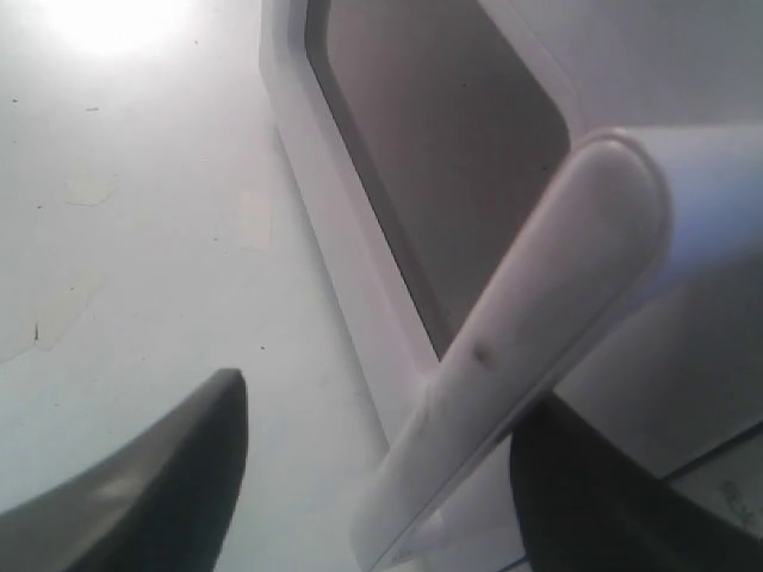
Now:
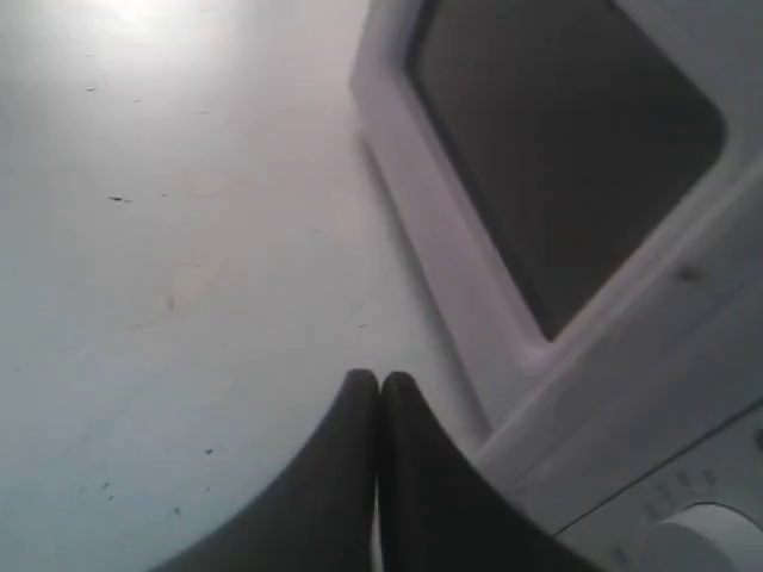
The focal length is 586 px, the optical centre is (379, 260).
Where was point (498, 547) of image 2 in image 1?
on the gripper
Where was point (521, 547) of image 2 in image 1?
on the gripper
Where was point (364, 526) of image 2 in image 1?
on the gripper
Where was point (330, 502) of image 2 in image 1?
on the gripper
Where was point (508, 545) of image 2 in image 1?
on the gripper
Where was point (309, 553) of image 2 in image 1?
on the gripper
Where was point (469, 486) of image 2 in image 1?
on the gripper
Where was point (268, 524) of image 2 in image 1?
on the gripper
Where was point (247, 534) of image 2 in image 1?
on the gripper
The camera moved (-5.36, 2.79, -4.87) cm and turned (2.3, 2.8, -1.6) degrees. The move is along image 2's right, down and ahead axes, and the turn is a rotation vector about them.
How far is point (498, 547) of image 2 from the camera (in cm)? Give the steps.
Match in image 1: it moves with the camera, so can't triangulate
Depth by eye ~ 6.3 cm
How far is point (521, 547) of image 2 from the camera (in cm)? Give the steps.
Match in image 1: it moves with the camera, so can't triangulate
Depth by eye ~ 6.3 cm
